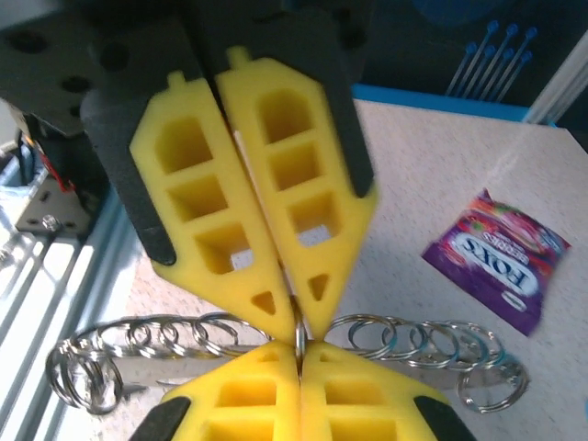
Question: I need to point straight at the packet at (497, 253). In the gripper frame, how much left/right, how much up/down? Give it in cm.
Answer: right by 23.0 cm, down by 14.0 cm

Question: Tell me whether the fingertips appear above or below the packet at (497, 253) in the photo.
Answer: below

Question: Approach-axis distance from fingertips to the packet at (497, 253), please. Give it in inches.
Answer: 11.3 in

